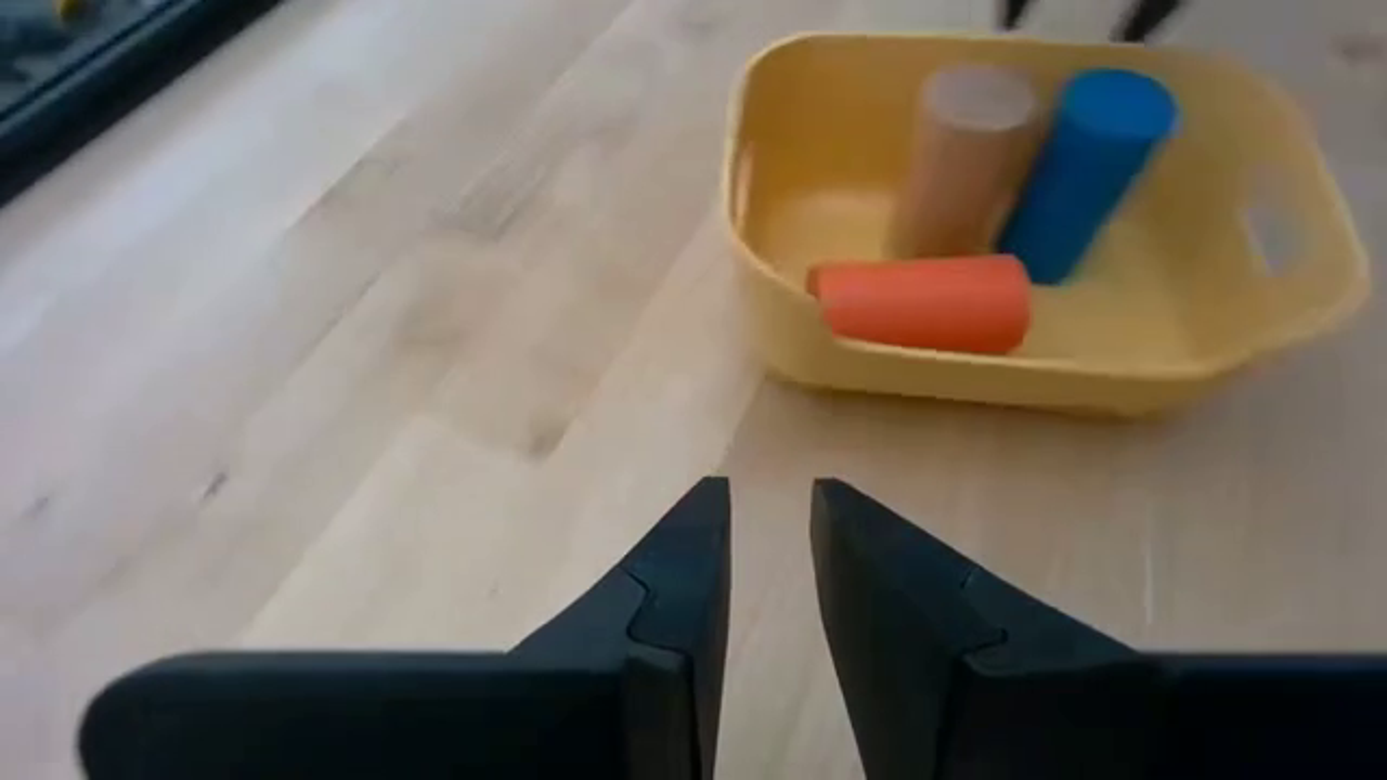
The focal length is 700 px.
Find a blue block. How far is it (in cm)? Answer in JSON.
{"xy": [1115, 118], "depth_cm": 18.6}
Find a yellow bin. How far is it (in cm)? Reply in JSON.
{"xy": [1221, 274], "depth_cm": 20.7}
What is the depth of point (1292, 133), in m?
0.19
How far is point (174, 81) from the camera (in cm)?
30.6
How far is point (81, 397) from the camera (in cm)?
22.4
